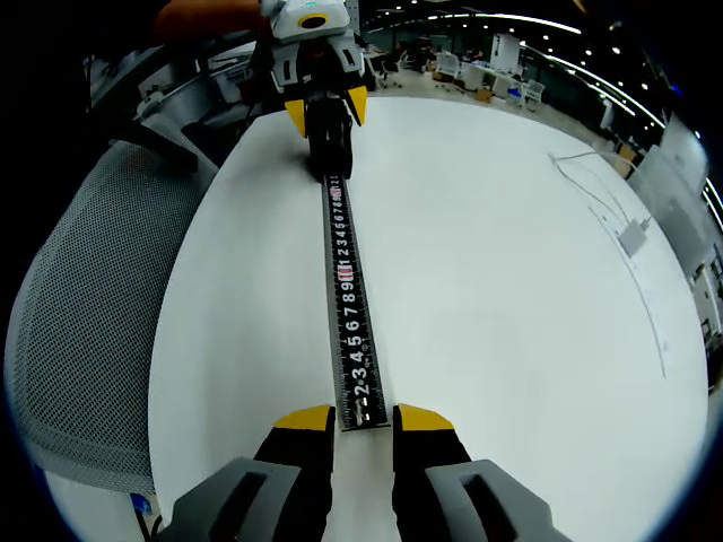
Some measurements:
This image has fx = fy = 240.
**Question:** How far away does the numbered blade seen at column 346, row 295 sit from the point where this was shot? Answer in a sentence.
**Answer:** The numbered blade seen at column 346, row 295 lies at roughly 154 mm from the camera.

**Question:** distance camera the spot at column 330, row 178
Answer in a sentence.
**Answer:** In this image, the depth of the spot at column 330, row 178 is roughly 222 mm.

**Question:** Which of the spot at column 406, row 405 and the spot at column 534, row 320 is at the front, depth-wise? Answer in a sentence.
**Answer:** Looking at the spot at column 406, row 405 and the spot at column 534, row 320, the camera sits closer to the spot at column 406, row 405.

